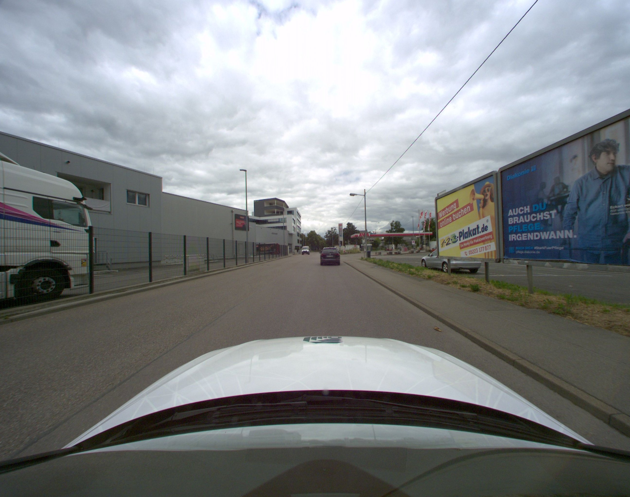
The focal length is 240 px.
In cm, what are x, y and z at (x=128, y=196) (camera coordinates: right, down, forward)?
(-1871, -488, 2309)

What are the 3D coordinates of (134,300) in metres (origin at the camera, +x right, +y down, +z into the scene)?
(-5.77, 1.63, 7.34)

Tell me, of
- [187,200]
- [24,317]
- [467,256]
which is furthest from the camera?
[187,200]

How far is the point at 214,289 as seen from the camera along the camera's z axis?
920cm

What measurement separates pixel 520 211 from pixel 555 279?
20.3 feet

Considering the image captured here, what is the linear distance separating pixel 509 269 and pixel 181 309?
17.8 meters

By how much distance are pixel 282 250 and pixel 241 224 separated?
1060 cm

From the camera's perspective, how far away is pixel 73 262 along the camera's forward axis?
731 centimetres

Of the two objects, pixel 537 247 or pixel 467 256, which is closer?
pixel 537 247

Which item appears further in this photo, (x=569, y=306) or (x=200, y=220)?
(x=200, y=220)

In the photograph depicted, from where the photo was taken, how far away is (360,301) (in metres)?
6.87

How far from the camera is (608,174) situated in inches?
171

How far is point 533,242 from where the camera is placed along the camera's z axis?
19.4ft

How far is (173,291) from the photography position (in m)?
9.04

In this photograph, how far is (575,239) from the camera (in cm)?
493

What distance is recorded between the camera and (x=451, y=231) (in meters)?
9.59

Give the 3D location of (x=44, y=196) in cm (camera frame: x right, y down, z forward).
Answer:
(-787, -144, 673)

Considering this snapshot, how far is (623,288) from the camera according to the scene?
7.61 m

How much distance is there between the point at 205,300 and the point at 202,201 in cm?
3542

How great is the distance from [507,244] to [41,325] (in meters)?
11.4

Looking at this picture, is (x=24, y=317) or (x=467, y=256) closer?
(x=24, y=317)

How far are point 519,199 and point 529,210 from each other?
0.43 meters

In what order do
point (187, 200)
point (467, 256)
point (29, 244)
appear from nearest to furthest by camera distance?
point (29, 244) → point (467, 256) → point (187, 200)
